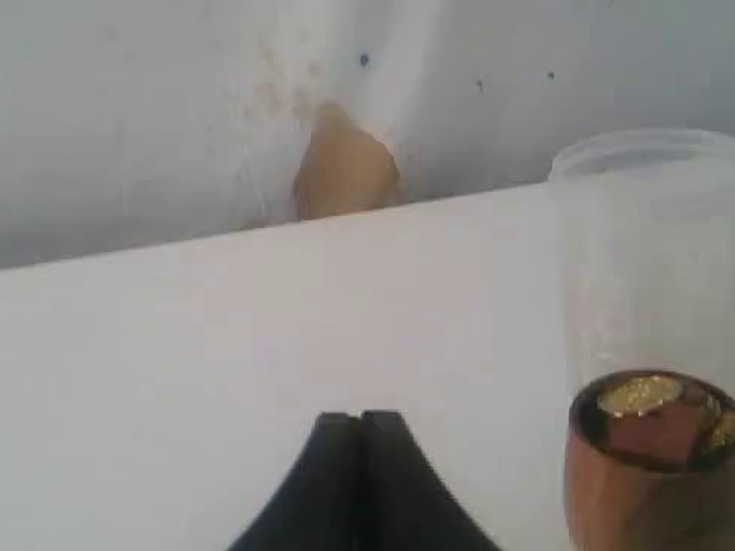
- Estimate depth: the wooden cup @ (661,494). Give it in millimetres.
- Roughly 289 millimetres.
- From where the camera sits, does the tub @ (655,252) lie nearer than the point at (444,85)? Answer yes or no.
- Yes
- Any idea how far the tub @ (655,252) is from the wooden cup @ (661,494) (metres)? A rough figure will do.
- I'd say 0.11 metres.
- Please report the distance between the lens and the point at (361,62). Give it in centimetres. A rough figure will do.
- I'd say 73 centimetres.
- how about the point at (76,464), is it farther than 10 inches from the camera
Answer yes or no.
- Yes
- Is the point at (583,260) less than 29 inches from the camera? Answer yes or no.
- Yes
